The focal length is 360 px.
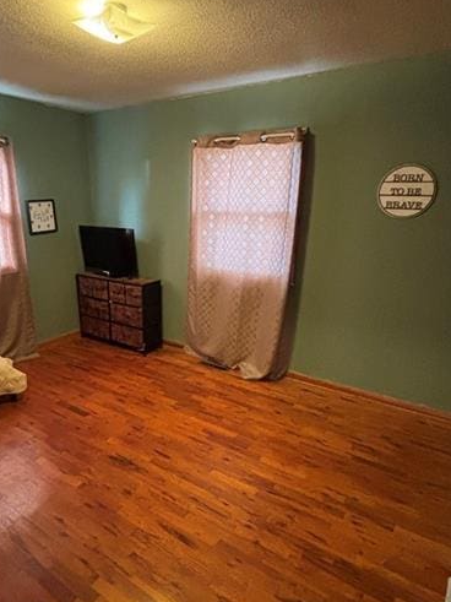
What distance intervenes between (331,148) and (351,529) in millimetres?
2497

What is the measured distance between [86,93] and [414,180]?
2735 mm

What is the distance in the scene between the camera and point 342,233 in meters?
2.95

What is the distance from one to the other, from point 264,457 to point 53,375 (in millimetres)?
2062

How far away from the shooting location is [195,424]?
2.59m

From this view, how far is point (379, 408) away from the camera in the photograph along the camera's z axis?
2940 millimetres

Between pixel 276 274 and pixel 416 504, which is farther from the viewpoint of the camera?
pixel 276 274

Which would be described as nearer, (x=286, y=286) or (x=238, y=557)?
(x=238, y=557)

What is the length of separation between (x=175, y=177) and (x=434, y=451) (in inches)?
120

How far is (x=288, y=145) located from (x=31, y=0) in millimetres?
1862

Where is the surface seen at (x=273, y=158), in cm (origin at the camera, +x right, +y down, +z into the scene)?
(35, -111, 297)

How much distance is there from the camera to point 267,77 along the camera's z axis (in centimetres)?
290

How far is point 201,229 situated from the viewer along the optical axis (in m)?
3.39

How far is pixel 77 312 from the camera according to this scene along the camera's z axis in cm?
415

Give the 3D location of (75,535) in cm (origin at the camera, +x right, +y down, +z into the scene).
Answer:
(-74, 114, 164)

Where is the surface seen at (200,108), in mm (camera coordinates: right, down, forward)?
(-252, -1692, 3287)

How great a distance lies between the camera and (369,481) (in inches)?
85.5

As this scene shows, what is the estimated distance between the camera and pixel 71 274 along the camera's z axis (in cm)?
403

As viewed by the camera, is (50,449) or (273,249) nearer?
(50,449)

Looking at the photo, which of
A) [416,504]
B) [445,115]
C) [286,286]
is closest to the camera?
[416,504]

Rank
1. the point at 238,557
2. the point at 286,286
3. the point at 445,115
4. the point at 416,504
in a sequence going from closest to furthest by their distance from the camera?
the point at 238,557
the point at 416,504
the point at 445,115
the point at 286,286

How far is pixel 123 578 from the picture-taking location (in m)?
1.47

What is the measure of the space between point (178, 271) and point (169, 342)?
81 cm
